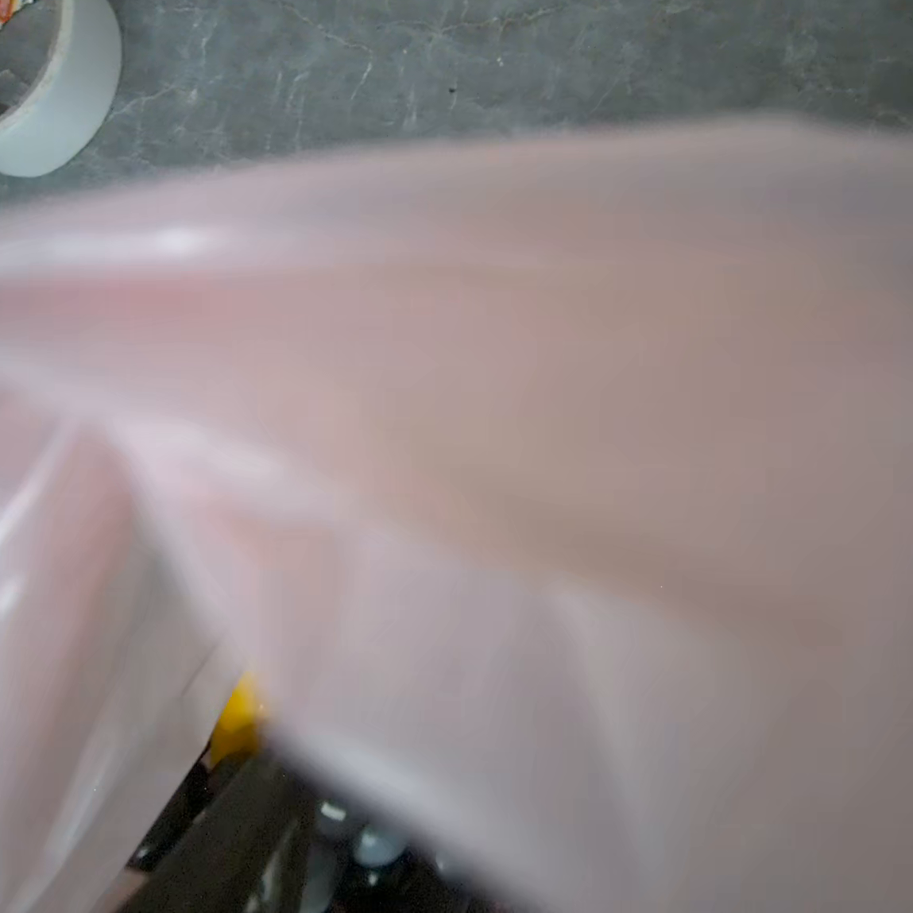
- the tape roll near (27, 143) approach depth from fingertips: 19.7 cm.
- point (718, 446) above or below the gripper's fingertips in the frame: Above.
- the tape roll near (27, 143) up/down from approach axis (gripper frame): 9.0 cm up.
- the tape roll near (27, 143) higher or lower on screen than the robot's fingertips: Higher.
